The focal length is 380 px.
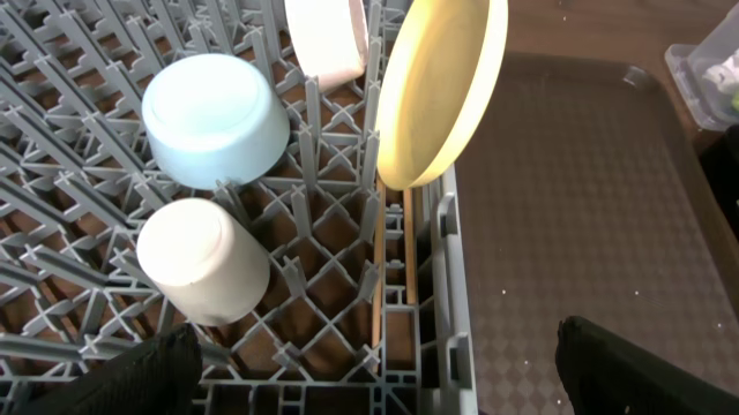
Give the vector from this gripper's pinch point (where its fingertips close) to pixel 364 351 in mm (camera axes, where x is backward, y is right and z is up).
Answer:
(-203, -5, -80)

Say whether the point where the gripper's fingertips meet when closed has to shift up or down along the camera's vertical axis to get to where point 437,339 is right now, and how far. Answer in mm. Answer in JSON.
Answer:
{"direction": "down", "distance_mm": 58}

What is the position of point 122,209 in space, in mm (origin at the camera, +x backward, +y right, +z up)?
(-337, -226, -1)

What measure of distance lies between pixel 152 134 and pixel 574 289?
38.2 centimetres

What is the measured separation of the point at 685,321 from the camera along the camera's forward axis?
343mm

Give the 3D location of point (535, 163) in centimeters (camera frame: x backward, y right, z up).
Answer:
(-40.5, 17.6, 4.9)

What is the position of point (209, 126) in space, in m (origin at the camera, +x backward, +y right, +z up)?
(-0.280, -0.122, 0.062)

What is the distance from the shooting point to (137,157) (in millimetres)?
340

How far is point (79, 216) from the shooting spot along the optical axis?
0.34 metres

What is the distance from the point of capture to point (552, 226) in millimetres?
373

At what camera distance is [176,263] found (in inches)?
8.62

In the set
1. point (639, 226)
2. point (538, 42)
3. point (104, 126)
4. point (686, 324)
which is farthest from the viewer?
point (538, 42)

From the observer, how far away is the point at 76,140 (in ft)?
1.21

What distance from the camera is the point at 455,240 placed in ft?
0.83

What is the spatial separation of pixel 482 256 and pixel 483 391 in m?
0.12

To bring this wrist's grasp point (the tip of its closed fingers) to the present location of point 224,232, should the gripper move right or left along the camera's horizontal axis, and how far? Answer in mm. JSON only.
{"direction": "left", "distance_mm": 91}

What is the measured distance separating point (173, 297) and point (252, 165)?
0.392 feet

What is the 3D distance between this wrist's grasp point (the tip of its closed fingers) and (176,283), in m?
0.17

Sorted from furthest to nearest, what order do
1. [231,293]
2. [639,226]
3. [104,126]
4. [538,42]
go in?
1. [538,42]
2. [639,226]
3. [104,126]
4. [231,293]

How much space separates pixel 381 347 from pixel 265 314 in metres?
0.10

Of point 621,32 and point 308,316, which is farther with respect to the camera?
point 621,32

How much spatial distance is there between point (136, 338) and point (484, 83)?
0.31 metres

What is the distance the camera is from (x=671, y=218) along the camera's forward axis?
1.280ft

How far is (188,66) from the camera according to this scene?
0.998 feet

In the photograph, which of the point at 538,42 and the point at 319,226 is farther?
the point at 538,42

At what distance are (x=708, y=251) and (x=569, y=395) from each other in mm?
416

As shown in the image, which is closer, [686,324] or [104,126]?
[104,126]
